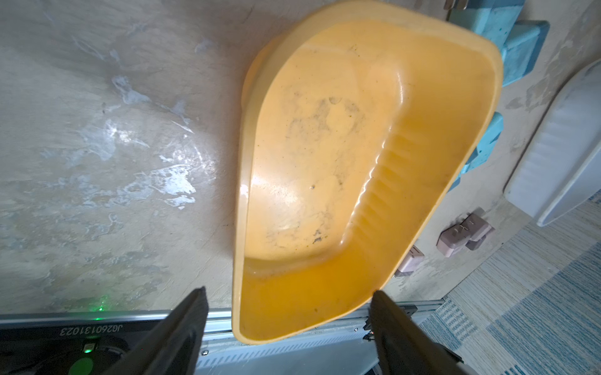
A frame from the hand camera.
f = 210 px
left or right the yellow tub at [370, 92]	right
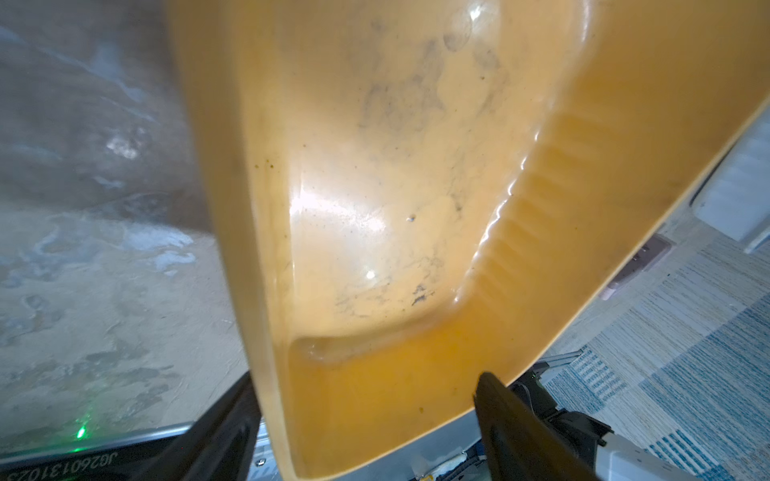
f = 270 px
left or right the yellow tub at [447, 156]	right
